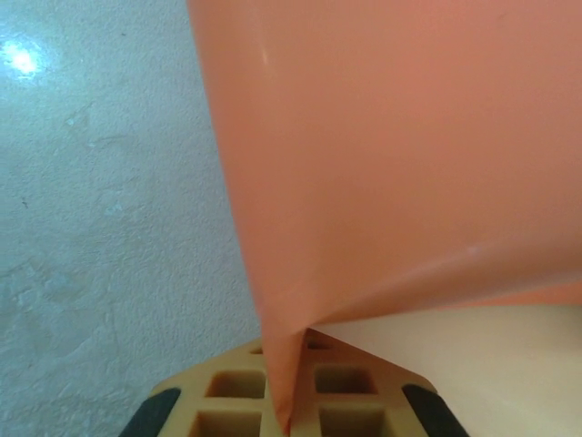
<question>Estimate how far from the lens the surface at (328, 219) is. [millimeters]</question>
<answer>121 mm</answer>
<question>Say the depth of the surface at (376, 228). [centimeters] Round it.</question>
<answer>12 cm</answer>
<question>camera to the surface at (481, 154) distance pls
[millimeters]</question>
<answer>126 mm</answer>
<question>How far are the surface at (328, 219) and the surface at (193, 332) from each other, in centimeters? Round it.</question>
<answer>6 cm</answer>
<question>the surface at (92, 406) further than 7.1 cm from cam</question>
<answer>yes</answer>
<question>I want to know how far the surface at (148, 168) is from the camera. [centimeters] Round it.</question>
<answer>12 cm</answer>
